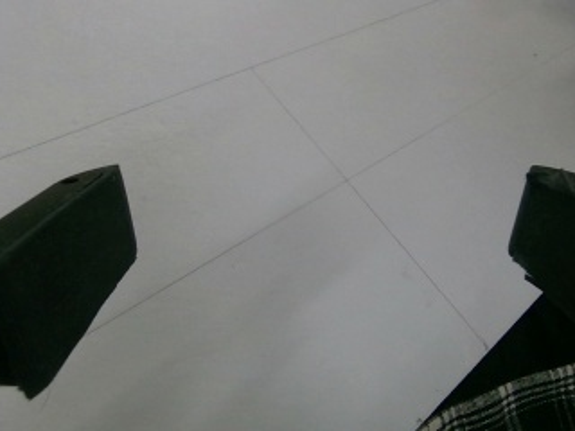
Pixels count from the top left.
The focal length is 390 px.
Verify: the plaid sleeve at pixel x=543, y=399 has smaller depth from the camera than the point at x=557, y=212. Return JSON.
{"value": false}
How far off is the point at x=433, y=123 from the point at x=101, y=162? Measure in centimeters. Return JSON.
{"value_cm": 19.4}
Find the depth of the point at x=232, y=108. Measure in centimeters. Return JSON.
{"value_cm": 22.0}
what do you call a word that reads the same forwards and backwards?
a palindrome
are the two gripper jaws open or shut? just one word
open
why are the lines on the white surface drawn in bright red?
they aren't red, the lines on the white surface are thin and grey.
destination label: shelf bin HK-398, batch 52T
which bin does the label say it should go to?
it should go to bin HK-398.
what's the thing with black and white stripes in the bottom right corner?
a bit of plaid fabric
